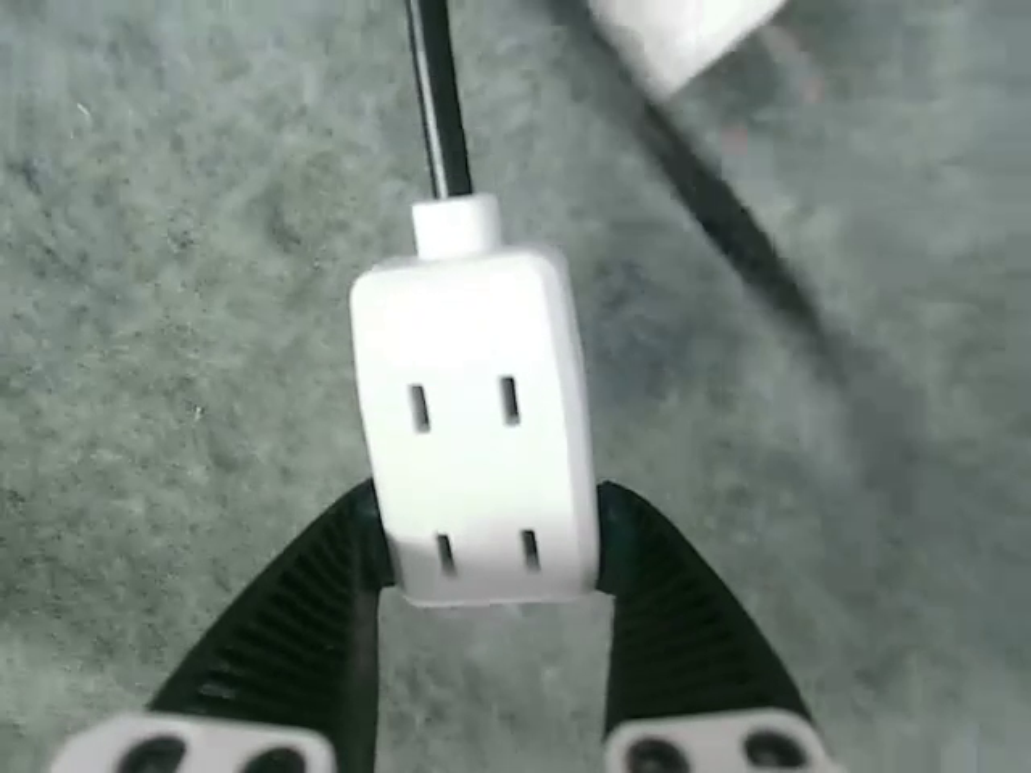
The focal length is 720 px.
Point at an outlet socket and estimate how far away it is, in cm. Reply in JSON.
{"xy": [471, 403], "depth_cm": 10.5}
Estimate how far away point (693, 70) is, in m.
0.124
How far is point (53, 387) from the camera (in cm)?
17.8
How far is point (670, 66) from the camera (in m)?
0.124
